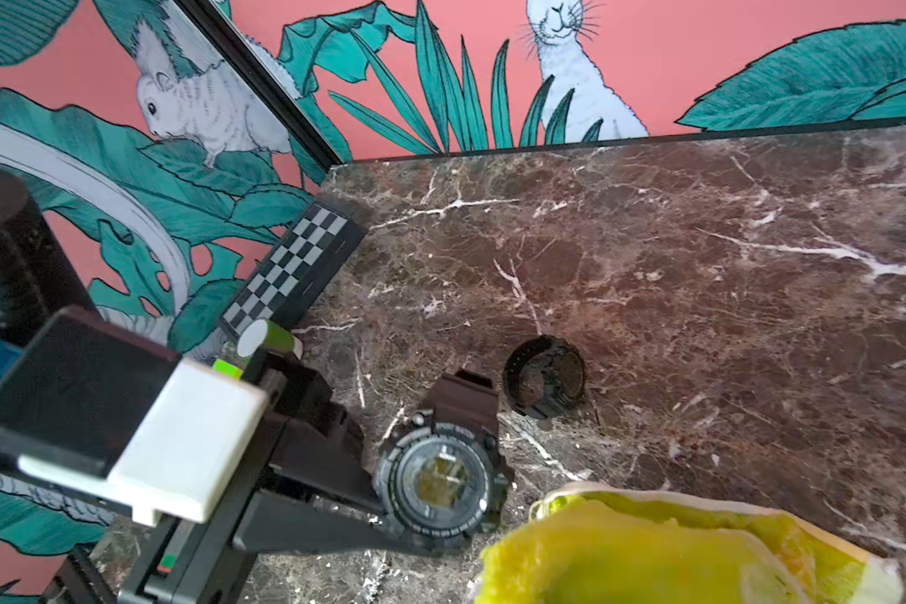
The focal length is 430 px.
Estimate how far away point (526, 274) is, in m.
0.492
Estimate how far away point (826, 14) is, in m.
0.370
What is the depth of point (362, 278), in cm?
61.8
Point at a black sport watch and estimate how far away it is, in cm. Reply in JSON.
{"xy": [444, 476], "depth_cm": 16.5}
